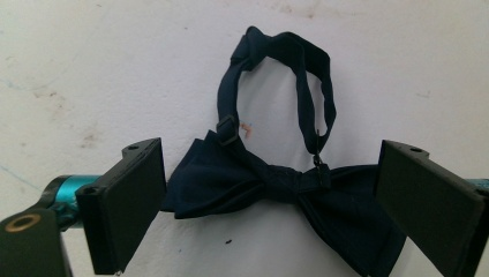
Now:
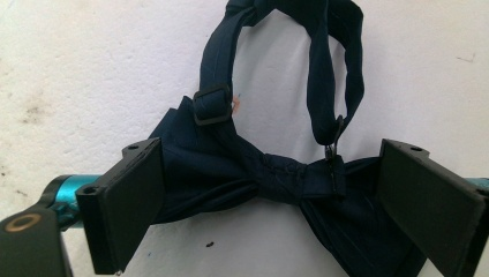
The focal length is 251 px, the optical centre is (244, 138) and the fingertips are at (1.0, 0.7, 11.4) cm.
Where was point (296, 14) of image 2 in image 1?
[283, 58]
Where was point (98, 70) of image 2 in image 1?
[140, 106]
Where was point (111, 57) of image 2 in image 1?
[150, 96]
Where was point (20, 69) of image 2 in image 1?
[80, 106]
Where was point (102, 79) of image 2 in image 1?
[143, 113]
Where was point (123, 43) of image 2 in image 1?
[160, 85]
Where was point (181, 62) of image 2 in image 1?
[205, 100]
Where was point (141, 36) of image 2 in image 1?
[174, 80]
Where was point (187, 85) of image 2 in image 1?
[209, 117]
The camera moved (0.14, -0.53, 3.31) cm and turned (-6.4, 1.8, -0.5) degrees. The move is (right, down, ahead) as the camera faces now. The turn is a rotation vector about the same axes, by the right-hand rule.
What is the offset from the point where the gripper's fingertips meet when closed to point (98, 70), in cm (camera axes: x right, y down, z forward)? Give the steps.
Match in image 1: (140, 106)
Lens distortion: small
With the camera's turn undone = (140, 106) rotated by (6.4, -1.8, 0.5) degrees = (129, 75)
Disparity in x = 129 - 98 = 31 px
Pixels from centre = 129 - 244 = -115 px
Depth = (focal length * move right - pixels from centre * move ahead) / disparity = (251 * 0.14 - (-115) * 3.31) / 31 = (35.14 - (-380.65)) / 31 = 415.79 / 31 = 13.4 cm
Right of the camera = (x - centre x) * depth / focal length = (98 - 244) * 13.4 / 251 = -7.8 cm
Down from the camera = (y - centre y) * depth / focal length = (70 - 138) * 13.4 / 251 = -3.6 cm
From the fingertips = (right, down, depth) - fingertips = (-7.8, -3.6, 13.4) - (1.0, 0.7, 11.4) = (-8.8, -4.3, 2.0) cm
If I closed now, would that point be between the fingertips? no
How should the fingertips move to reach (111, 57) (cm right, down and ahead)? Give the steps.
Match in image 1: (150, 96)
Lens distortion: small
With the camera's turn undone = (150, 96) rotated by (6.4, -1.8, 0.5) degrees = (139, 65)
Disparity in x = 139 - 111 = 28 px
Pixels from centre = 139 - 244 = -105 px
Depth = (focal length * move right - pixels from centre * move ahead) / disparity = (251 * 0.14 - (-105) * 3.31) / 28 = (35.14 - (-347.55)) / 28 = 382.69 / 28 = 13.7 cm
Right of the camera = (x - centre x) * depth / focal length = (111 - 244) * 13.7 / 251 = -7.3 cm
Down from the camera = (y - centre y) * depth / focal length = (57 - 138) * 13.7 / 251 = -4.4 cm
From the fingertips = (right, down, depth) - fingertips = (-7.3, -4.4, 13.7) - (1.0, 0.7, 11.4) = (-8.3, -5.1, 2.3) cm
If I closed now, would that point be between the fingertips? no
